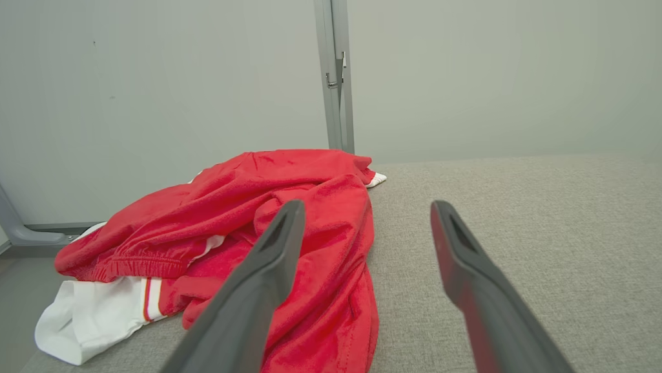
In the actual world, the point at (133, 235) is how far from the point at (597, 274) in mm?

approximately 404mm

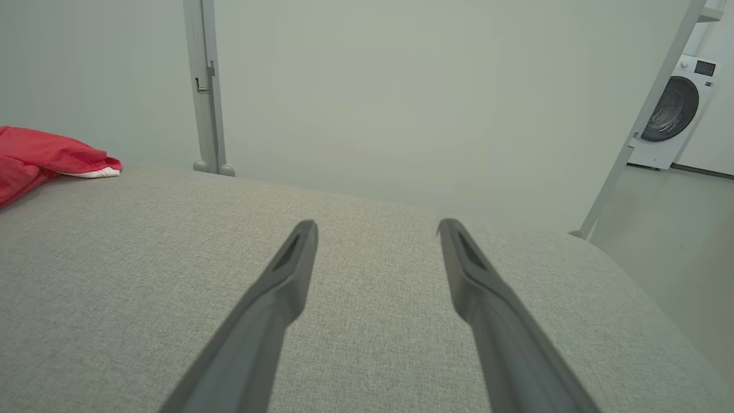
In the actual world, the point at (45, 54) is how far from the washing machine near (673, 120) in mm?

approximately 4047mm

